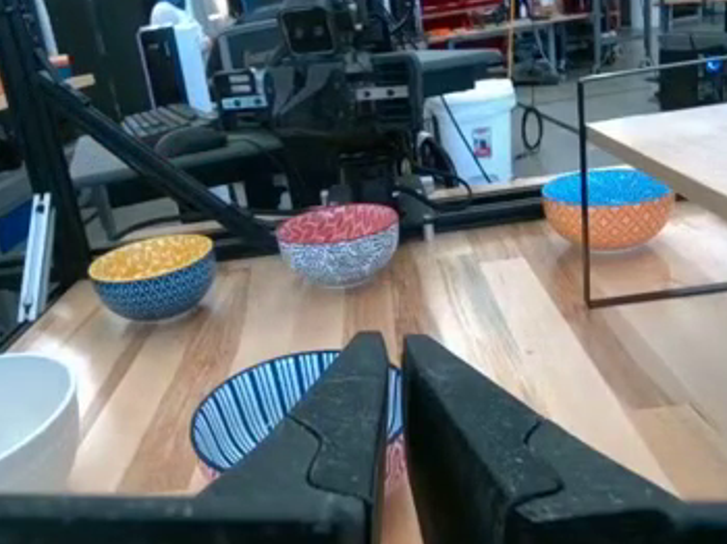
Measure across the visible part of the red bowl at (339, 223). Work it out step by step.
True size ≈ 12.5 cm
Edge pixels: (276, 231), (398, 216)
Size in the image = √((398 − 276)² + (231 − 216)²) = 123 px
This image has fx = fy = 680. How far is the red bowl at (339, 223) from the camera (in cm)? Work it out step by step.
Depth = focal length × true size / size in the image = 680 × 12.5 / 123 = 69.1 cm
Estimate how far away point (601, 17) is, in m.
3.907
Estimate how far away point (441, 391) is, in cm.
8.1
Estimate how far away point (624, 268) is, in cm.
59.6
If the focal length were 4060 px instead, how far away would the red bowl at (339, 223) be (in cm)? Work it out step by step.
Depth = focal length × true size / size in the image = 4060 × 12.5 / 123 = 412.6 cm
